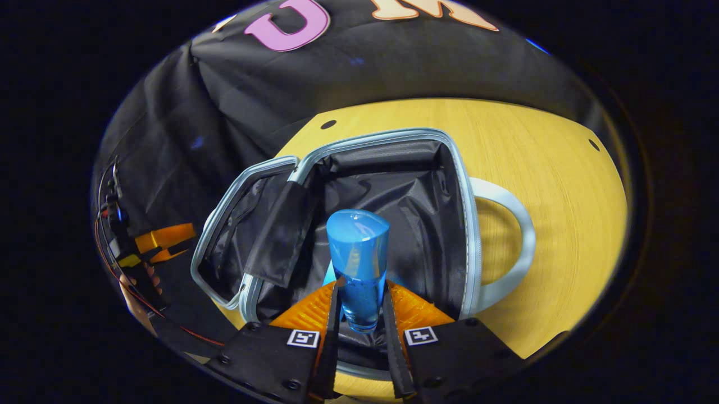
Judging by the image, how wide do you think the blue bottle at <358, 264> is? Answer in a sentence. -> The blue bottle at <358, 264> has a width of 3.1 centimetres.
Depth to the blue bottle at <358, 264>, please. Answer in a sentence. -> Along the camera's viewing axis, the blue bottle at <358, 264> is 9.2 centimetres out.
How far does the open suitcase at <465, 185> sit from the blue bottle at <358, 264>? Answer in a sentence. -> The distance of the blue bottle at <358, 264> from the open suitcase at <465, 185> is about 13.8 centimetres.
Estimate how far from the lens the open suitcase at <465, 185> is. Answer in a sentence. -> Measured from the camera, the open suitcase at <465, 185> is 15.6 centimetres away.
